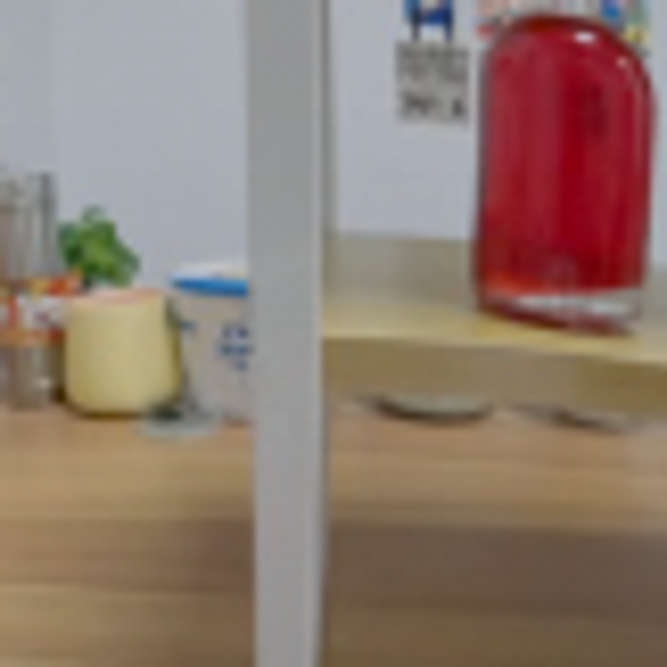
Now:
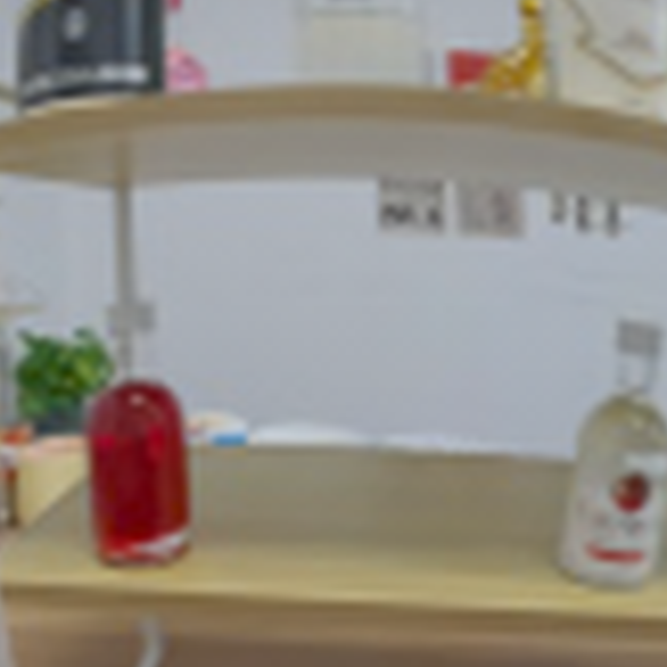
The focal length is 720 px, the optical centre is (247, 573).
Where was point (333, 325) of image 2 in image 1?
[351, 215]
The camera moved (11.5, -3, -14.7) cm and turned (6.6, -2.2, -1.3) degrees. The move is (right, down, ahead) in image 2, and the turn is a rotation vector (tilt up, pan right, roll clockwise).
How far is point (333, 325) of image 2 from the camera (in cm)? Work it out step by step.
Same point in image 1: (351, 215)
Lens distortion: too large to triangulate
Depth by eye ≈ 194.3 cm
